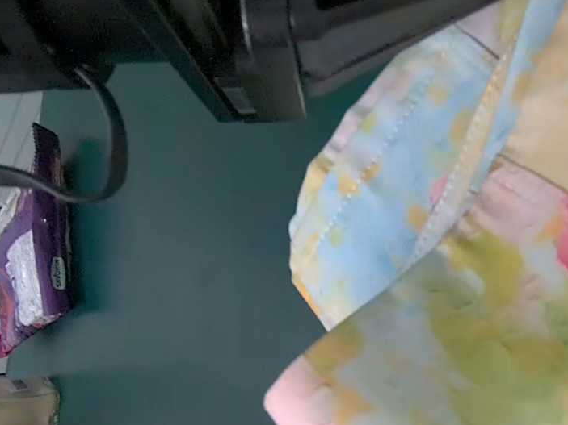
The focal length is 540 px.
<question>Tell me whether pixel x=54, y=34 is closer to the camera than pixel x=446, y=147. Answer yes or no.</question>
<answer>Yes</answer>
<question>If I drew a straight line from pixel x=418, y=296 to pixel x=174, y=267, how long would it be? Reply in plain English.</question>
<answer>Roughly 0.202 m in a straight line.</answer>
<question>Checking: how far is pixel x=174, y=267 from my camera right now? Reply in plain English.</question>
<answer>0.329 m or so.</answer>
<question>i need the depth for pixel x=147, y=214
Reply in plain English.</question>
<answer>It's about 0.363 m away.</answer>
<question>How far is pixel x=45, y=72 located from pixel x=147, y=214? Reply in plain English.</question>
<answer>Just about 0.212 m.</answer>
<question>What's the distance to pixel x=198, y=412 from the camera position? Reply in plain English.</question>
<answer>That's 0.293 m.</answer>
<question>Distance, pixel x=446, y=147 to pixel x=198, y=412? Reply in plain English.</question>
<answer>It's about 0.197 m.</answer>
